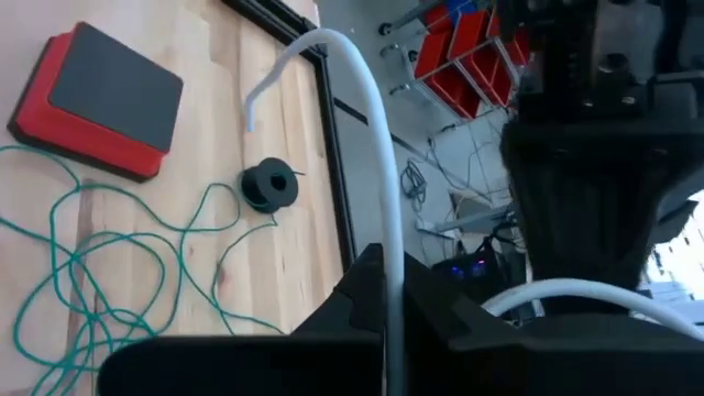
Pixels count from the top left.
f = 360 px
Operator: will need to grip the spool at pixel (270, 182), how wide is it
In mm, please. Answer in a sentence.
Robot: I'd put it at 71 millimeters.
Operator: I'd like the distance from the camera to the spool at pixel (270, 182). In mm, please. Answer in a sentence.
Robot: It's about 449 millimeters away.
